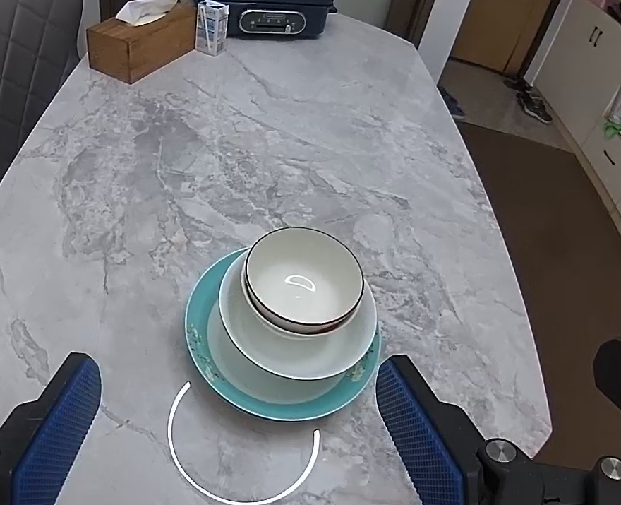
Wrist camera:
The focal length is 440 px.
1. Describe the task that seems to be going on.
The gripper seems to be stacking or unstacking dishes on a table.
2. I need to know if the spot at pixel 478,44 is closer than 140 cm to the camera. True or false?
false
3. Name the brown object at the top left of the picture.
It is a wooden tissue box with a white tissue sticking out.
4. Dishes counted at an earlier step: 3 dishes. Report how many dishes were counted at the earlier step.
The count at the earlier step was 3 dishes.
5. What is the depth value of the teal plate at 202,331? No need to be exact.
43 cm
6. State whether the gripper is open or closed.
The gripper is open.
